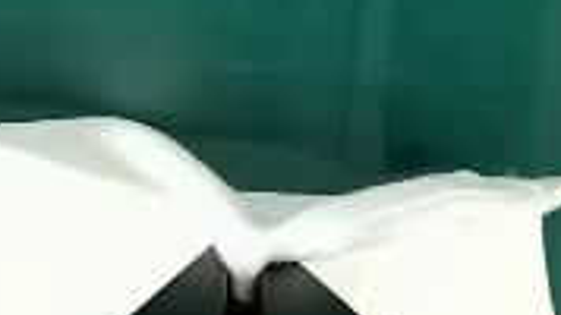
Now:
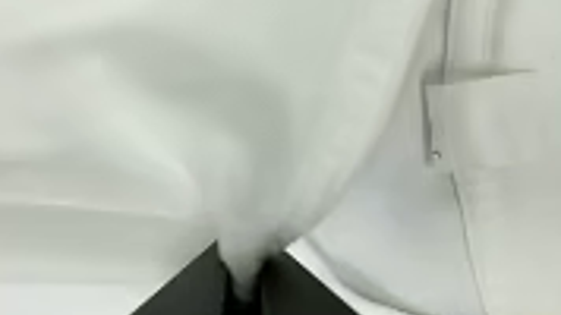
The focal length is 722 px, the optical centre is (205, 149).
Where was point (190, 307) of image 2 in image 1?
on the gripper
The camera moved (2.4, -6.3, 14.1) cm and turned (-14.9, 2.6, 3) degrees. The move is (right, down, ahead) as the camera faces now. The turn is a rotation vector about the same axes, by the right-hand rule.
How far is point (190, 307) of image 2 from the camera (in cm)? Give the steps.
In image 1: it moves with the camera, so can't triangulate
Estimated depth ~ 12.5 cm
